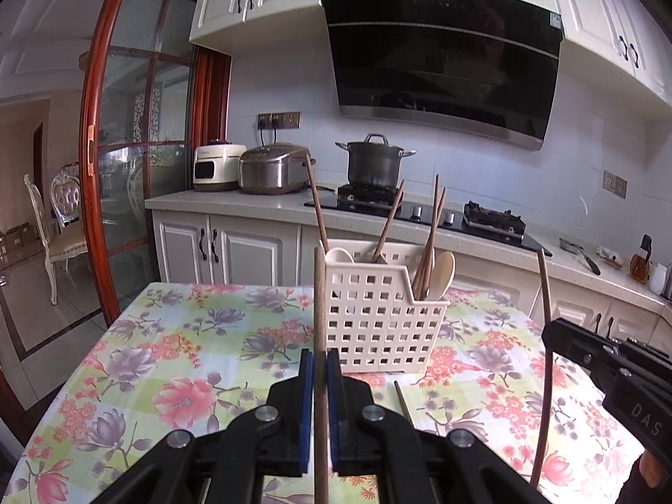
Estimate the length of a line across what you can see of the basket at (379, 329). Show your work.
True span ≈ 16.2 cm
Opposite edges: (386, 242), (386, 371)
Span in pixels = 371 - 242 = 129 px
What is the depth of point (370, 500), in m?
0.194
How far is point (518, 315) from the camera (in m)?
0.513
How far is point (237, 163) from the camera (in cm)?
118.0
